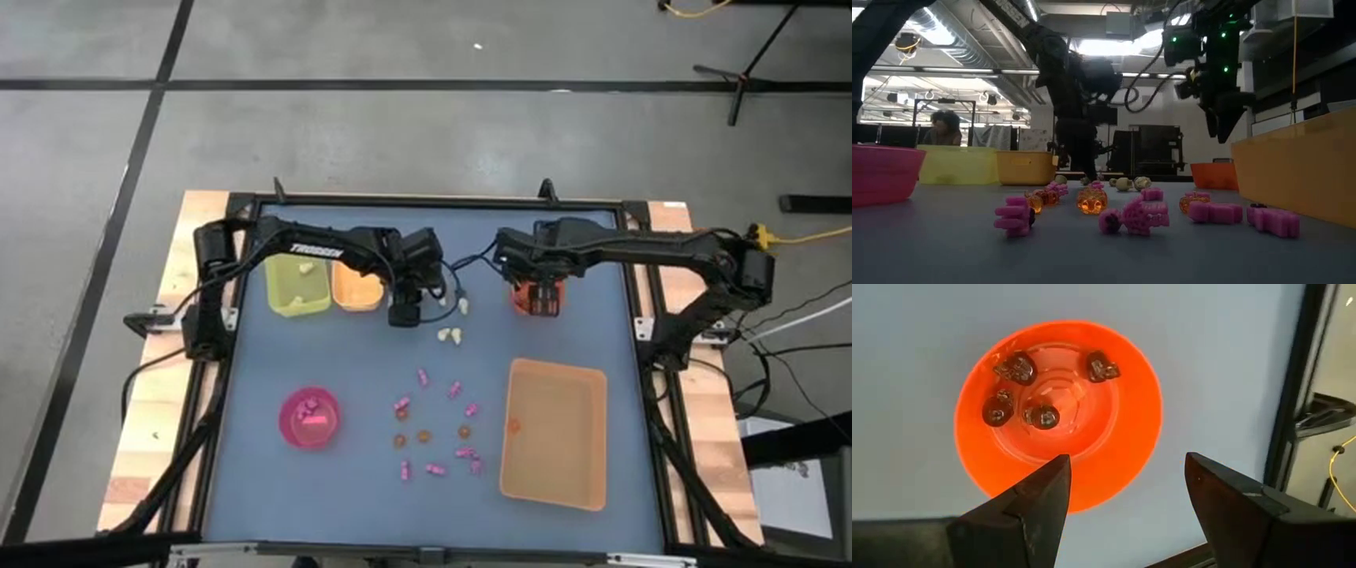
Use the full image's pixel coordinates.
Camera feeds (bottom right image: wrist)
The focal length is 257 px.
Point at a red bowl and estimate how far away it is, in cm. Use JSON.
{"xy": [1112, 442], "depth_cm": 19.8}
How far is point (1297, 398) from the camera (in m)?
0.247
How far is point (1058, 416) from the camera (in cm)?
16.7
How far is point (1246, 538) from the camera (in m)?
0.068
